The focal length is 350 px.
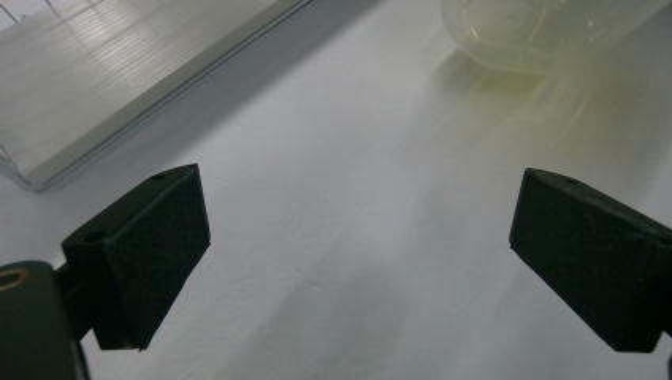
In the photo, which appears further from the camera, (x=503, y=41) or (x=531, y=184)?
(x=503, y=41)

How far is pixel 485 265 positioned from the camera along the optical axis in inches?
5.40

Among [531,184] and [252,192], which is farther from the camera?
[252,192]

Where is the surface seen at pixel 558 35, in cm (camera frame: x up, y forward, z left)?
(9.0, 19.9, -13.0)

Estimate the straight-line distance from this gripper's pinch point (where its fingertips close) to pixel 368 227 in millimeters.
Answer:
42

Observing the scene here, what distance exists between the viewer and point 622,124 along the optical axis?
16.6 centimetres

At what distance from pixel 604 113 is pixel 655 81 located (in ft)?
0.121

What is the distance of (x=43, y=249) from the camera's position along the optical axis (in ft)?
0.530

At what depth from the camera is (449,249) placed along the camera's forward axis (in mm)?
142

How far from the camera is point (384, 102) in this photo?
7.44 inches

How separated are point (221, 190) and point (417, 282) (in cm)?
10.1

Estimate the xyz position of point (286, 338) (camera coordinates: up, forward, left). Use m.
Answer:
(-0.056, 0.130, 0.019)

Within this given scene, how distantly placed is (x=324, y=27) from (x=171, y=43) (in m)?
0.097

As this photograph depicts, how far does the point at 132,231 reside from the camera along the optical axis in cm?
6.9

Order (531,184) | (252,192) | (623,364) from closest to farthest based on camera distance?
(531,184)
(623,364)
(252,192)

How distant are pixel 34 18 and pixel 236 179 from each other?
21.9 centimetres

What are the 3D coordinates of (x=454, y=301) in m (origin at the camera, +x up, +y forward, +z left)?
(-0.043, 0.131, -0.045)

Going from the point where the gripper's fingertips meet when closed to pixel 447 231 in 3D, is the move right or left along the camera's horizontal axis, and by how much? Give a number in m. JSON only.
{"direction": "right", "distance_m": 0.038}

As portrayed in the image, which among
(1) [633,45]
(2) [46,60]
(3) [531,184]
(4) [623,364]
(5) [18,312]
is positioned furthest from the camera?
(2) [46,60]

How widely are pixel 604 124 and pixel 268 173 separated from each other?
167mm

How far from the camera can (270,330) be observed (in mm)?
132

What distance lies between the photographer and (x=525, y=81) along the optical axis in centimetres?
18.7

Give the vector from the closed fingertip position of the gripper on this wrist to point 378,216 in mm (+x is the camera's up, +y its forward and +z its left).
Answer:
(-10, 42, -9)

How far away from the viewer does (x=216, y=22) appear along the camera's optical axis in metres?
0.218

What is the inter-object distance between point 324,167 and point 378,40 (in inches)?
3.95

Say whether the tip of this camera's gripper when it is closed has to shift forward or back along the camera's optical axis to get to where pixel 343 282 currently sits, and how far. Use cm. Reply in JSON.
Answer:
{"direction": "forward", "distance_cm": 2.8}
